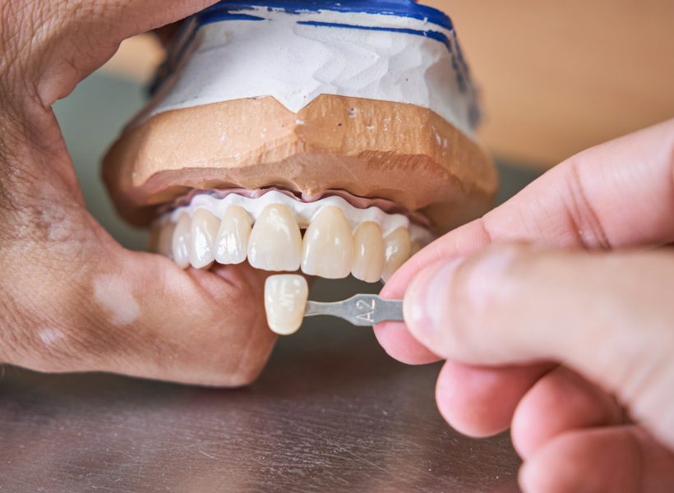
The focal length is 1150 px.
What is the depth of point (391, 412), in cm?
20.4
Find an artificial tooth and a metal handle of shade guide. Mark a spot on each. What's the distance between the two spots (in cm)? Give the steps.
Artificial tooth: at (328, 245), depth ≈ 20.1 cm
Metal handle of shade guide: at (359, 310), depth ≈ 18.9 cm
Offset across the image ≈ 1.2 cm
Depth offset = 20.1 - 18.9 = 1.2 cm
Straight-line distance = sqrt(offset across the image^2 + depth offset^2) = sqrt(1.2^2 + 1.2^2) = 1.7 cm
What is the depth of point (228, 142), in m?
0.195
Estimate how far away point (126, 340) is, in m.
0.209
